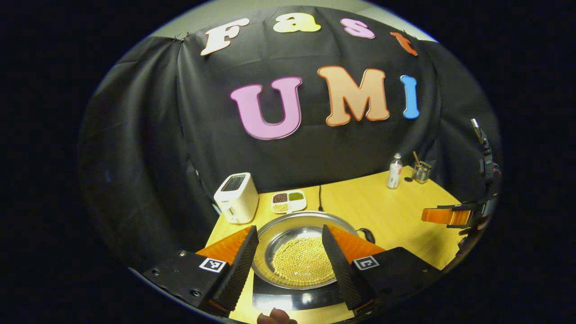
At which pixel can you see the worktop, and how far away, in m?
(387,211), 0.447 m

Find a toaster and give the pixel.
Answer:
[236,198]

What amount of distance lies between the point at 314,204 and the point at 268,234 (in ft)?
0.99

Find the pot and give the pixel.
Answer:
(302,256)

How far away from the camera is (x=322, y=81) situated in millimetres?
491

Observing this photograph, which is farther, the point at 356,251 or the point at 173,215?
the point at 173,215

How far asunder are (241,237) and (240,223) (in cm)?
51.1

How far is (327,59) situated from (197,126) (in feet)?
2.32

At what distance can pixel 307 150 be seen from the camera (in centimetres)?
65.4

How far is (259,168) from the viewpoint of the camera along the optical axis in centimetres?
71.3

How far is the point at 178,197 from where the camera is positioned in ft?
1.88

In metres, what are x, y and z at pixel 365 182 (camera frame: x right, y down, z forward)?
(0.406, 0.108, 0.676)

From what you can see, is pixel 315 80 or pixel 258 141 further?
pixel 258 141

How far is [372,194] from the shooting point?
1.871ft

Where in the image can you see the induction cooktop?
(297,298)

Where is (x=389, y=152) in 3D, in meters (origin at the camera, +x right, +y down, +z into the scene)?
(0.562, -0.070, 0.648)

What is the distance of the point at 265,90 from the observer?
1.716 ft

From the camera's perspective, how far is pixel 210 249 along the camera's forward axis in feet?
0.27

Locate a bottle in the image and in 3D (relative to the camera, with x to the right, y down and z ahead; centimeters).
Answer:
(395, 171), at (48.3, 3.7, 51.6)

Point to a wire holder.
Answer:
(421, 172)

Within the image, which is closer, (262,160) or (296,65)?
(296,65)

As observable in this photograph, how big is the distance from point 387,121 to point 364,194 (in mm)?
425

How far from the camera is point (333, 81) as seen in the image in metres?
0.48
